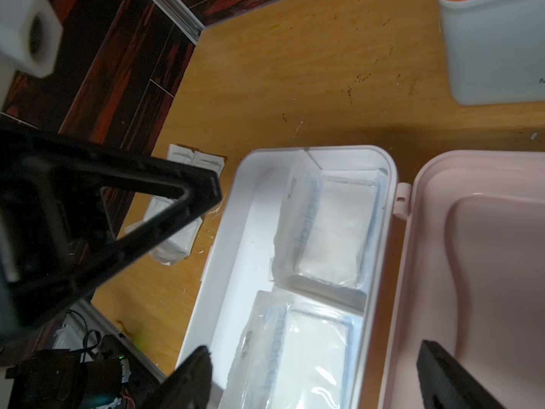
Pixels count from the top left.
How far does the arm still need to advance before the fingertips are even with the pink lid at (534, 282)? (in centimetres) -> approximately 5.4 cm
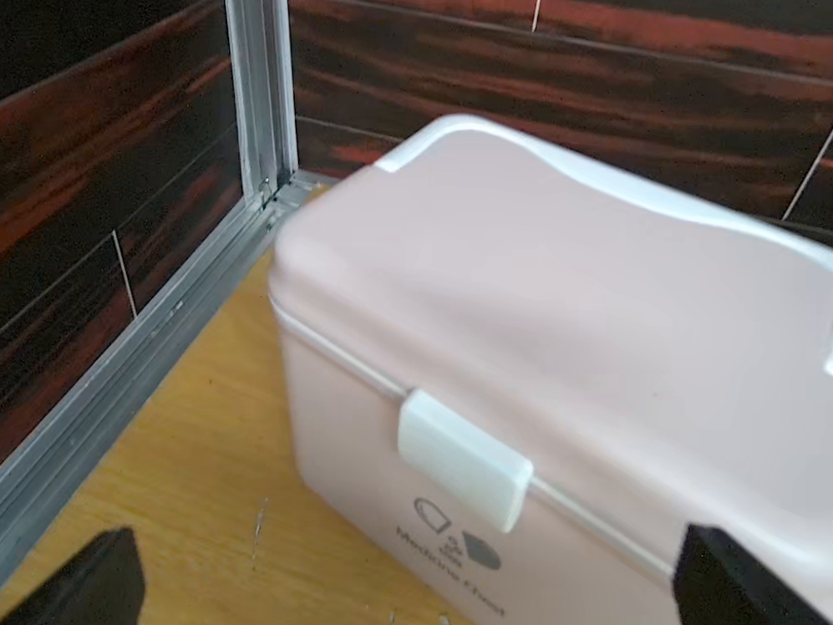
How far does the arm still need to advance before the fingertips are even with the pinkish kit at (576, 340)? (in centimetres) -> approximately 8.9 cm
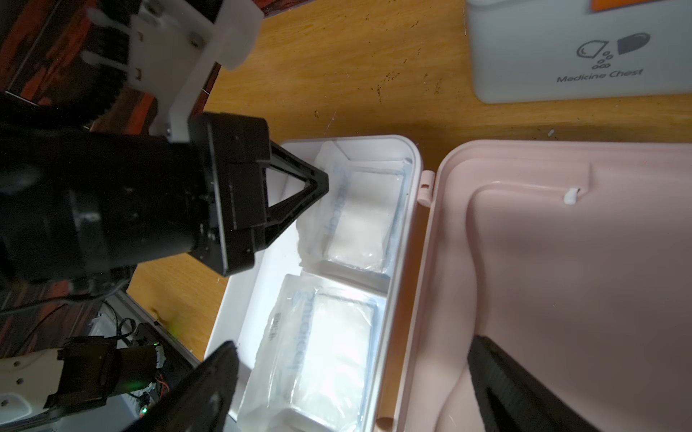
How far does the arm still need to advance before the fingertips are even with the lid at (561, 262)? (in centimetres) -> approximately 5.7 cm
